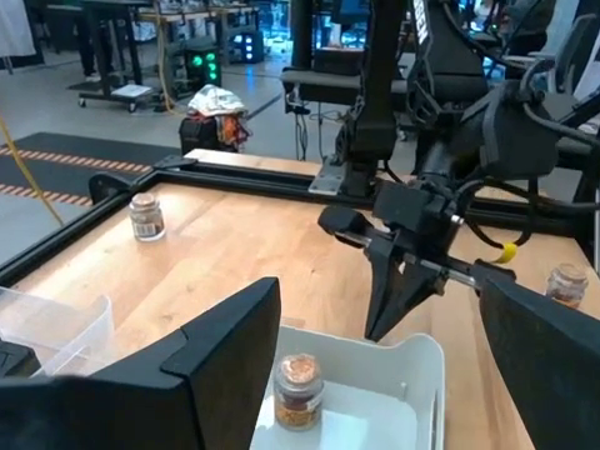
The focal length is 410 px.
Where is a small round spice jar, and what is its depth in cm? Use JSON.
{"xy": [298, 370], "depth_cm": 32.1}
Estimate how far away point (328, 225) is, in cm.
38.4
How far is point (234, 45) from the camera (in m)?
5.167
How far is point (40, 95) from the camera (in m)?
4.325
